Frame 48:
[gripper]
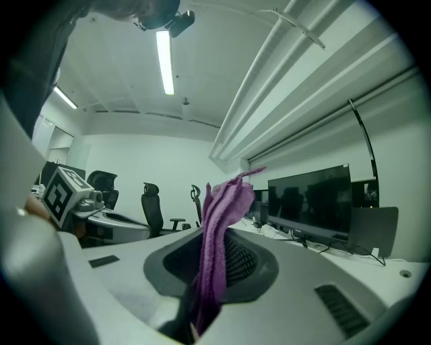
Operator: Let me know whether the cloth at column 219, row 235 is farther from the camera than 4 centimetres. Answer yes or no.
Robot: Yes
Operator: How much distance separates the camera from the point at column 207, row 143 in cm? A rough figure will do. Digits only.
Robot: 271
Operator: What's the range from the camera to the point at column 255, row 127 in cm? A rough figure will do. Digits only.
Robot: 127
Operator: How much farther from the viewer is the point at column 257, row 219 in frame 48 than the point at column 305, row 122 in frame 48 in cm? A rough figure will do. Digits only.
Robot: 34
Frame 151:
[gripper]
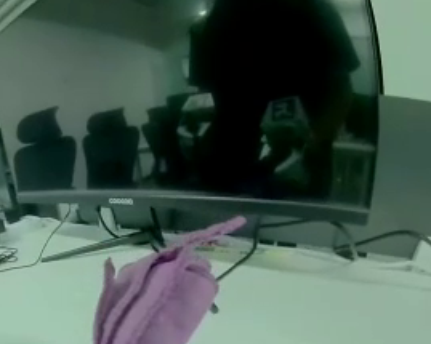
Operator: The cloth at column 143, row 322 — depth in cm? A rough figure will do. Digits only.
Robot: 8
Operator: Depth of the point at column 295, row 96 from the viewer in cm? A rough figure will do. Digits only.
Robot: 26
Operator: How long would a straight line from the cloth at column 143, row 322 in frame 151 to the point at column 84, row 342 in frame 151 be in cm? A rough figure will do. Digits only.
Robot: 17
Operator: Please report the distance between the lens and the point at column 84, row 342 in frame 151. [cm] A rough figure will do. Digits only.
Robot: 17
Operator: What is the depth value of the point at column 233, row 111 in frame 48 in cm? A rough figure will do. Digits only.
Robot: 105
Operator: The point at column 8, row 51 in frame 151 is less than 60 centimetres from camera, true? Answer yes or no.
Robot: Yes
